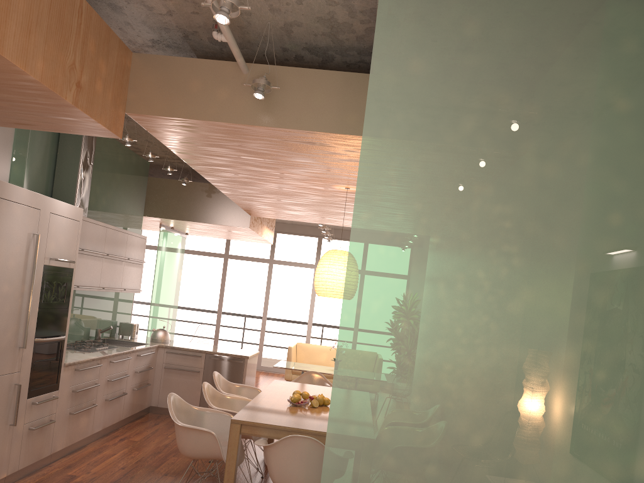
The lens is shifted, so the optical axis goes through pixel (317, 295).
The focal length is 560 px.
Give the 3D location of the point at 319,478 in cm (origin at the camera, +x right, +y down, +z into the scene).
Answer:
(1, 120, 364)

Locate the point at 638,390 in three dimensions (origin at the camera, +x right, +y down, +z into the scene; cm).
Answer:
(137, 41, 237)

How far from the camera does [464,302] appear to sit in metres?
2.43

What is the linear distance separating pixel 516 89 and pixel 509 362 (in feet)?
3.91

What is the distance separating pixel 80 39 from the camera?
3016 millimetres

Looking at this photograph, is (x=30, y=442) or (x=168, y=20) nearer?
(x=168, y=20)

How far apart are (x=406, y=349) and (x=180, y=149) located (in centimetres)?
289

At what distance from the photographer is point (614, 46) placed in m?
2.40

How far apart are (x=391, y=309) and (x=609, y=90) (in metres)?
1.33

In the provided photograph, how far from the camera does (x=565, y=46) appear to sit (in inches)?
95.0

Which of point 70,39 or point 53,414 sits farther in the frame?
point 53,414

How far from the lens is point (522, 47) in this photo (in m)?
2.43

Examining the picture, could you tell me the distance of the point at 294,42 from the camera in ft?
12.0

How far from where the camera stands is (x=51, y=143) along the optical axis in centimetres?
554

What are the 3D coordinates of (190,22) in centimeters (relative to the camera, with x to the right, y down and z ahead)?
(-82, -175, 357)

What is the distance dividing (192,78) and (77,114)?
2.63 feet

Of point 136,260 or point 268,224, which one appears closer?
point 136,260

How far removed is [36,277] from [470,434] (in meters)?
3.53

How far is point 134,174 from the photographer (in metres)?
7.53

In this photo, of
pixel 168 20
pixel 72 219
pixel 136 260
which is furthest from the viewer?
pixel 136 260

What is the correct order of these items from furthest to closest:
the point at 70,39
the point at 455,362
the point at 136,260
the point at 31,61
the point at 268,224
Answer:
the point at 268,224 > the point at 136,260 > the point at 70,39 > the point at 31,61 > the point at 455,362

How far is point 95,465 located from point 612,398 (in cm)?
433

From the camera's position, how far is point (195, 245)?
40.8 ft
